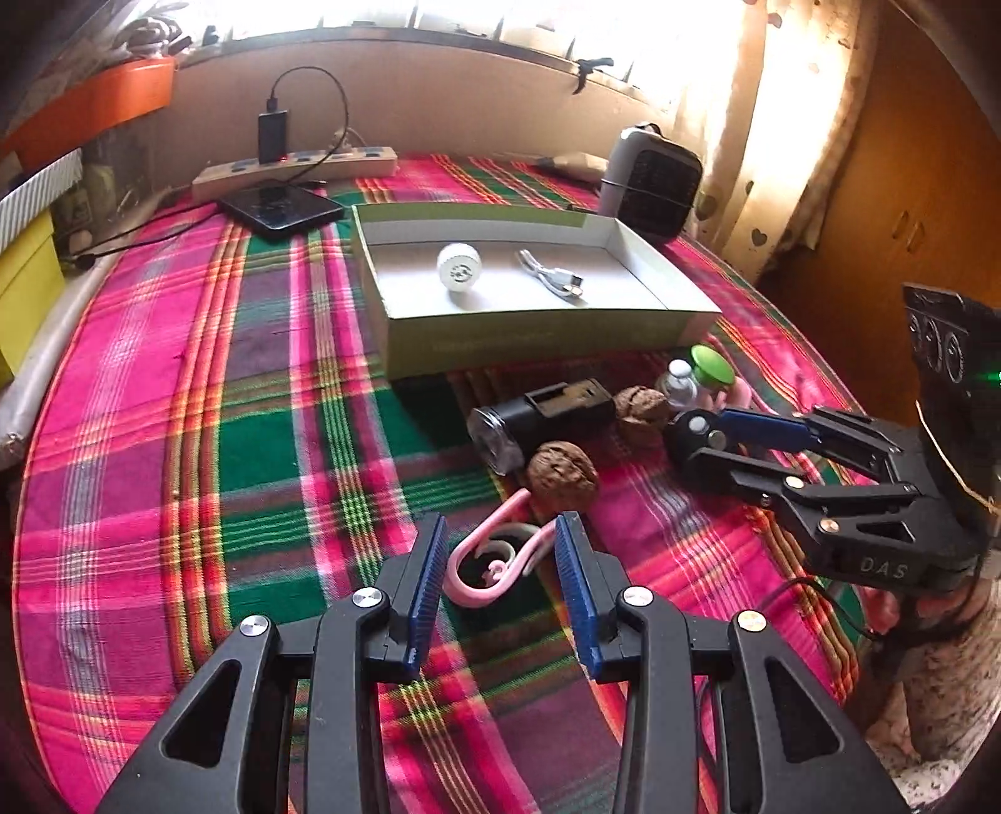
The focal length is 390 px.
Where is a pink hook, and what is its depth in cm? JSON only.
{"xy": [477, 597], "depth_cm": 11.7}
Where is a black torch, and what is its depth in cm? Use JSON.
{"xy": [545, 417], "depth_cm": 15.7}
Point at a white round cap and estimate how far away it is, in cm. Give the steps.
Location: (458, 268)
Edge pixels: (436, 267), (482, 267)
Apparent size = 482 - 436 = 46 px
Physical size ≈ 2.8 cm
Distance from the camera = focal length · physical size / apparent size = 390 · 2.8 / 46 = 23.7 cm
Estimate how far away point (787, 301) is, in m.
0.851
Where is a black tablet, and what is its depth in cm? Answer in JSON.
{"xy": [279, 210], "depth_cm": 25.6}
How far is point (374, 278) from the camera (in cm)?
16.7
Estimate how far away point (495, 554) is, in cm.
13.6
